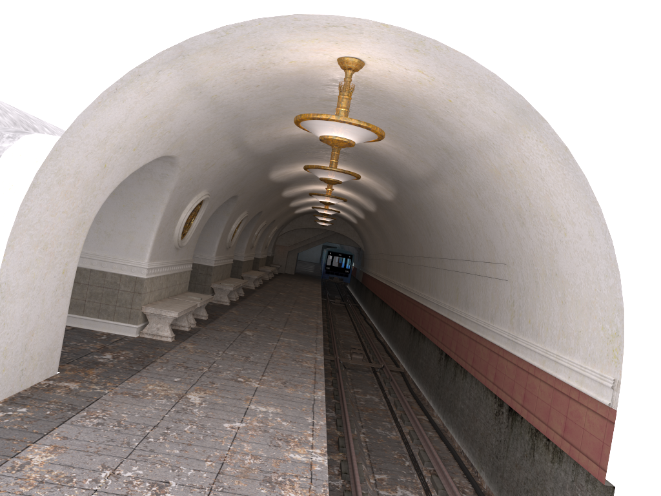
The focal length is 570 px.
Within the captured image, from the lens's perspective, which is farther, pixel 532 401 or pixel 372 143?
pixel 372 143

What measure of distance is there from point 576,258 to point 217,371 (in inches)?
192

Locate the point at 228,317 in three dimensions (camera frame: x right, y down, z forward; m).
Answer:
(-2.36, 1.61, 13.27)

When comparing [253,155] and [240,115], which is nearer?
[240,115]

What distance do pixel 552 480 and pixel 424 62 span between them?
185 inches

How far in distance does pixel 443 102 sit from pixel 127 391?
4812mm

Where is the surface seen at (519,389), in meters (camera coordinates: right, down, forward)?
(2.45, 1.83, 7.40)

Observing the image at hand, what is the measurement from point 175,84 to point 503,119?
3368 mm

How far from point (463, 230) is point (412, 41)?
5.26 meters

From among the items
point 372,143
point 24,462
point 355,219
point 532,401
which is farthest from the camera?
point 355,219

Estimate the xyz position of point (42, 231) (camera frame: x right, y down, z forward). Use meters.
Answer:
(-2.80, -0.16, 5.58)

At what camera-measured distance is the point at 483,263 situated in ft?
30.7

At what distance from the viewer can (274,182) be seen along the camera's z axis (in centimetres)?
1570

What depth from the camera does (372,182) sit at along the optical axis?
14.7m

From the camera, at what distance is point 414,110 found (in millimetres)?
7314

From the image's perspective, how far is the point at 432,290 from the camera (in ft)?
45.2

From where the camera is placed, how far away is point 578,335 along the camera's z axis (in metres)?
6.01

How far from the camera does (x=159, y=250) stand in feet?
32.4

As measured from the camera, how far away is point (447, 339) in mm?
11625

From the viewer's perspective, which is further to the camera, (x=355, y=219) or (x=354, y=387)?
(x=355, y=219)

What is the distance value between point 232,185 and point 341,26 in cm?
758

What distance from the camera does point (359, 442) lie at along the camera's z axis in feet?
30.6

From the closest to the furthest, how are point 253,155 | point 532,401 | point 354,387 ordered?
point 532,401, point 253,155, point 354,387
